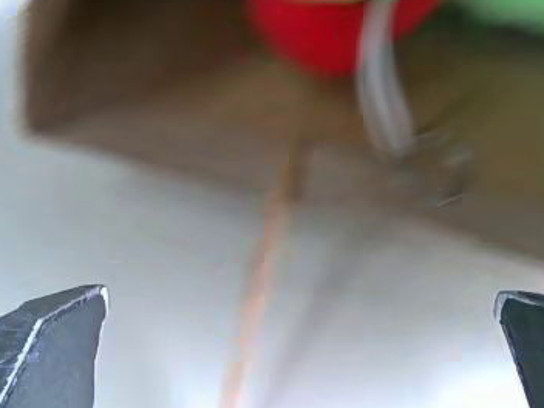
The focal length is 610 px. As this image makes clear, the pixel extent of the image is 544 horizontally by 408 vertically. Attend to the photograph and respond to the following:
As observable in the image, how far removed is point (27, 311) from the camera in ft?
0.27

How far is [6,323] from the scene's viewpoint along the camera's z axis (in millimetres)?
77

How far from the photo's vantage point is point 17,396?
65 millimetres

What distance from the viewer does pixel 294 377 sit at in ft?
0.46

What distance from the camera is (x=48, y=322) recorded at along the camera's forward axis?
0.08 metres

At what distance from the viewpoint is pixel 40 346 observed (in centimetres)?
7.3

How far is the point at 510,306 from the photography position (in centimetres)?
10.4
